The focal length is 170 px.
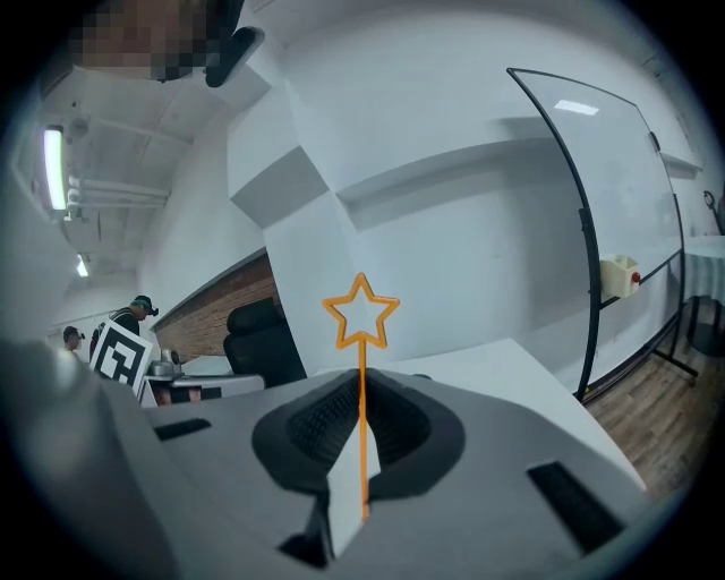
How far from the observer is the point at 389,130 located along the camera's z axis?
1.749ft

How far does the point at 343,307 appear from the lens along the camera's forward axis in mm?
660

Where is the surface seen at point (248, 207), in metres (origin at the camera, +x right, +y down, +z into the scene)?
(-0.502, -0.352, 0.633)

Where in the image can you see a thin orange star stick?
[361, 341]

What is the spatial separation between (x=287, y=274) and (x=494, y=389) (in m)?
0.838

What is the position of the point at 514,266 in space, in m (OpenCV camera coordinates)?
(0.670, -0.091, 0.602)

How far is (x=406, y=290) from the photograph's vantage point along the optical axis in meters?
0.762

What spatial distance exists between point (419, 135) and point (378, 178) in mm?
236

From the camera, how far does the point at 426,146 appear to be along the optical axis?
0.506 m

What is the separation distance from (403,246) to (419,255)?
8.1 centimetres

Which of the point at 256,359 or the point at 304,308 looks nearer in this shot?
the point at 304,308

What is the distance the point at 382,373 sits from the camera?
0.331 ft

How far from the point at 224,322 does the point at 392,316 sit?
56.10 inches

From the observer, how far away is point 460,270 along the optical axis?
68.0cm

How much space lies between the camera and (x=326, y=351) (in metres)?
0.721

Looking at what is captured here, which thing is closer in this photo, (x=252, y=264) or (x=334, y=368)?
(x=334, y=368)

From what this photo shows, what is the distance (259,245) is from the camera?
822 millimetres

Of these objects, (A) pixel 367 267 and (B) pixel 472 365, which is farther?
(A) pixel 367 267
